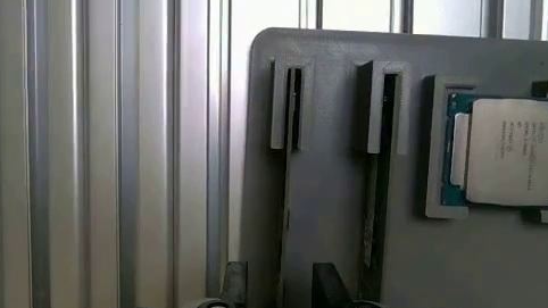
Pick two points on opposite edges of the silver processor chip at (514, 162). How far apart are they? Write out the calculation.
Physical size ≈ 4.2 cm
Edge pixels: (512, 204), (518, 99)
Size in pixels = √((518 - 512)² + (204 - 99)²) = 105 px
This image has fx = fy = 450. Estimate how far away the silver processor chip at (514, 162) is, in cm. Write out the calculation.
Distance = focal length · physical size / size in pixels = 450 · 4.2 / 105 = 18.0 cm
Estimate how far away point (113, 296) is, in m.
0.200
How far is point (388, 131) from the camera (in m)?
0.167
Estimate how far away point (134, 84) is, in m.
0.198
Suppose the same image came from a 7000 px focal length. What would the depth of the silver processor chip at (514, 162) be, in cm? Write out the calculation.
Distance = focal length · physical size / size in pixels = 7000 · 4.2 / 105 = 280.0 cm
